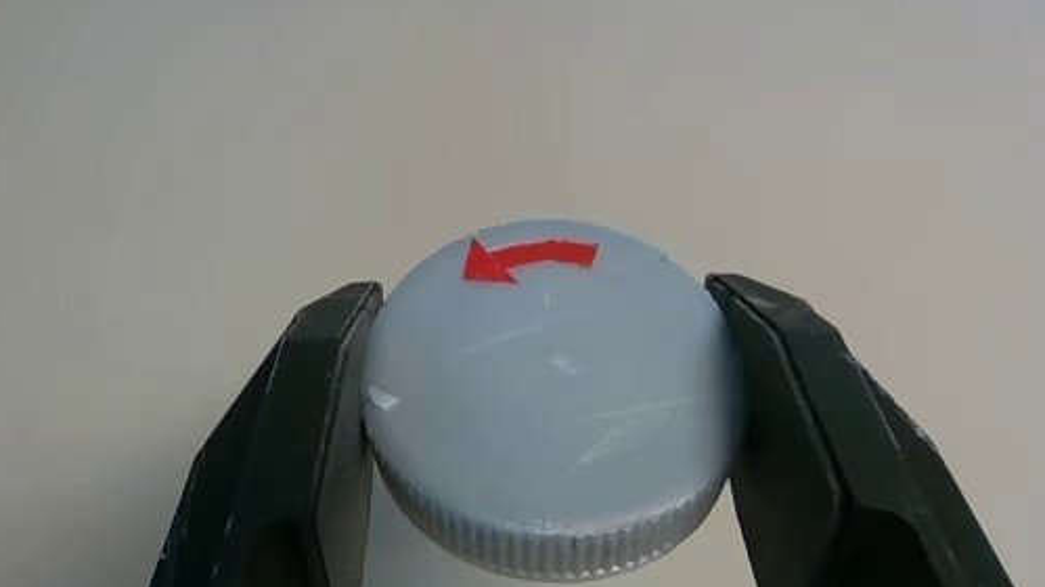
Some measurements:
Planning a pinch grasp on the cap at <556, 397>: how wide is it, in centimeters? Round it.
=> 5 cm.
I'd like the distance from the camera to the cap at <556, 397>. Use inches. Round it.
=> 4 in.
